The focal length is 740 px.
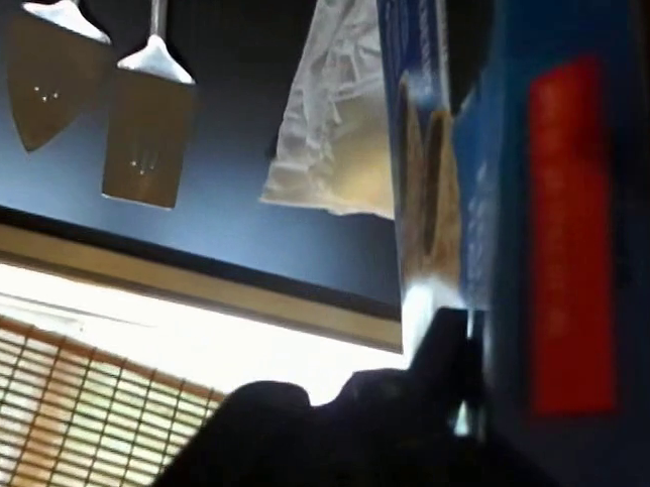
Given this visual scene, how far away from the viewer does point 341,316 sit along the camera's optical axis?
1158 millimetres

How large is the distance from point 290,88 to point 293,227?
162 millimetres

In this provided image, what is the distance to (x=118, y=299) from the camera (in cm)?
117.4

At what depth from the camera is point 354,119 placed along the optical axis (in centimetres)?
47.9

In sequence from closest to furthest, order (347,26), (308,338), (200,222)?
(347,26) → (200,222) → (308,338)

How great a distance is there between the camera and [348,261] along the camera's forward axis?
26.94 inches

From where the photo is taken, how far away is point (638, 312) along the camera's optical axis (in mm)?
101

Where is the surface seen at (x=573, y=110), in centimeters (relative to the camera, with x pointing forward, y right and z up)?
(11.0, 3.8, 2.0)

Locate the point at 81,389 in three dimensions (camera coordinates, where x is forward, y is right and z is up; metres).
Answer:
(1.184, -0.375, -0.228)

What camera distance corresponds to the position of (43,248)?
1.19 meters

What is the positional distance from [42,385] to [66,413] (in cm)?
5.8

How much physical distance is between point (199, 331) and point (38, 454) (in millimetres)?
288

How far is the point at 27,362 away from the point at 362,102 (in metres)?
0.91

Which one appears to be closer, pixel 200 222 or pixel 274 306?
pixel 200 222

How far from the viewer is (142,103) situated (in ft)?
1.74

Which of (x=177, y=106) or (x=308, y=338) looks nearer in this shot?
(x=177, y=106)

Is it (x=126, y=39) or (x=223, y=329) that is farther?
(x=223, y=329)

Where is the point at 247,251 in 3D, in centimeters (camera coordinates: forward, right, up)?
(68.3, -6.9, -0.8)

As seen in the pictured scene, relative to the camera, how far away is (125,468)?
114.2 cm

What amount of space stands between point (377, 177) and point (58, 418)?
0.84 metres

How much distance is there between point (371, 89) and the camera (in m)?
0.46

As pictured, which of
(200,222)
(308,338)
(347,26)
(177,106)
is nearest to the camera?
(347,26)

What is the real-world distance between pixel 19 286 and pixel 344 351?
51.2 centimetres
